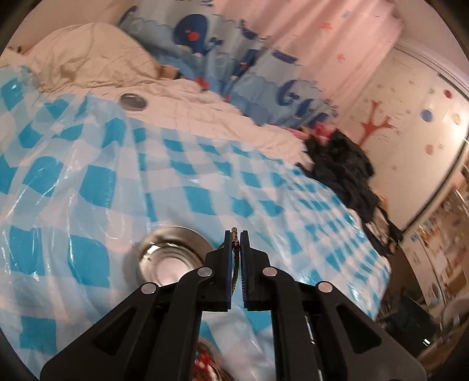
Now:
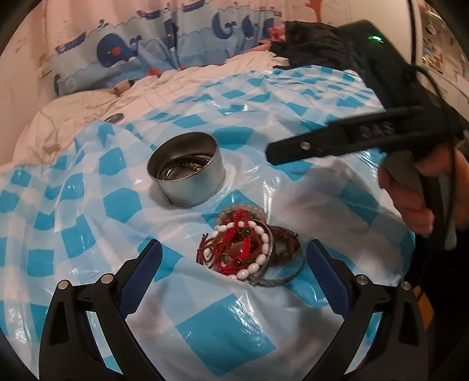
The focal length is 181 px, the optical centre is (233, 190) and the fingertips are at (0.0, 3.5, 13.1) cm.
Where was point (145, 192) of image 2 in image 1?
[118, 258]
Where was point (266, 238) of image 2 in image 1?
out of view
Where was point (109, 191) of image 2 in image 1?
[79, 231]
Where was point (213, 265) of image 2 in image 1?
out of view
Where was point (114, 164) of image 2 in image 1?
[99, 187]
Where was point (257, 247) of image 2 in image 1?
out of view
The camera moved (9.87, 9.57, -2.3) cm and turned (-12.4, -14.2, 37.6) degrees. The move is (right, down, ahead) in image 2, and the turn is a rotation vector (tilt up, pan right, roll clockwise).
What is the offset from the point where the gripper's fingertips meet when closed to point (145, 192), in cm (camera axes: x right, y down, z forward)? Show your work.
Same point in image 1: (118, 258)
Lens distortion: large, but it mostly cancels out here
Without the rotation = (118, 258) rotated by (12.4, 14.2, -37.6) degrees = (219, 248)
Parallax in x = 219 - 145 = 74 px
Pixels from centre = 219 - 233 = -14 px
Depth = (focal length * move right - pixels from centre * move ahead) / parallax = (181 * 9.87 - (-14) * (-2.3)) / 74 = (1786.47 - 32.2) / 74 = 1754.27 / 74 = 23.7 cm
Right of the camera: about -12.5 cm
Down from the camera: about 0.2 cm
Offset = (right, down, depth) - fingertips = (-12.5, 0.2, 23.7) - (0.0, 3.5, 13.1) = (-12.5, -3.3, 10.6) cm
Between the fingers? no
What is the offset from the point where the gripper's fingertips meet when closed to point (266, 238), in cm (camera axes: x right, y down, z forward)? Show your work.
Same point in image 1: out of view, so can't triangulate
Depth by eye: about 15.1 cm
Right of the camera: about 2.8 cm
Down from the camera: about 4.2 cm
Offset = (right, down, depth) - fingertips = (2.8, 4.2, 15.1) - (0.0, 3.5, 13.1) = (2.8, 0.7, 2.0) cm
Between the fingers? no
